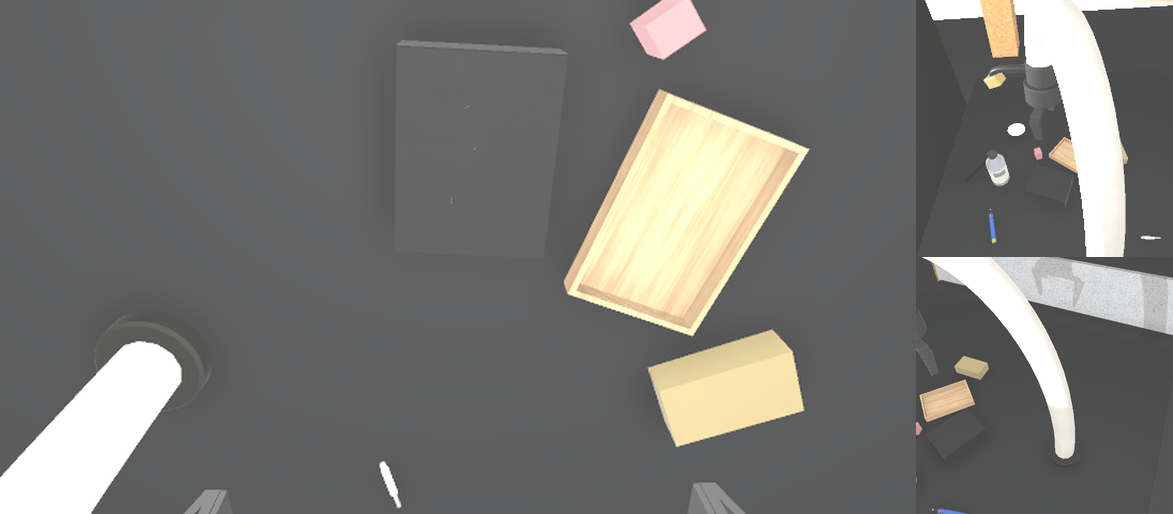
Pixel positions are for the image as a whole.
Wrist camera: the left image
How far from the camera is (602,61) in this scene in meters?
0.400

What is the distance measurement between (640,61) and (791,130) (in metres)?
0.123

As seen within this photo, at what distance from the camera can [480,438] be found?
0.537 metres

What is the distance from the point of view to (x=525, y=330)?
48.9cm

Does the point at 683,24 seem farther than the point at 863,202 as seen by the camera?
No

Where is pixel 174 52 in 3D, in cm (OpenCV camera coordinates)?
(-19.4, -14.0, 40.1)

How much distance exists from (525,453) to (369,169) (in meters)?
0.300

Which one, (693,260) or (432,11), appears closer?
(432,11)

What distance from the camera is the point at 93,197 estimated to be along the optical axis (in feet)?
1.460

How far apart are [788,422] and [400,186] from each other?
409mm

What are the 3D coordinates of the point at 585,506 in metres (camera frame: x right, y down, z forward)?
(0.123, 0.245, 0.572)

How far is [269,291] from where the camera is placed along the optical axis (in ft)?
1.565

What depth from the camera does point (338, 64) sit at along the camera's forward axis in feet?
1.322

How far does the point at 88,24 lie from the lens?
1.293ft

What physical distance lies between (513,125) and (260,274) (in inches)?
9.29

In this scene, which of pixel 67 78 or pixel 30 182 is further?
pixel 30 182

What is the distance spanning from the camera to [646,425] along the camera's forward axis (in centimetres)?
53.0
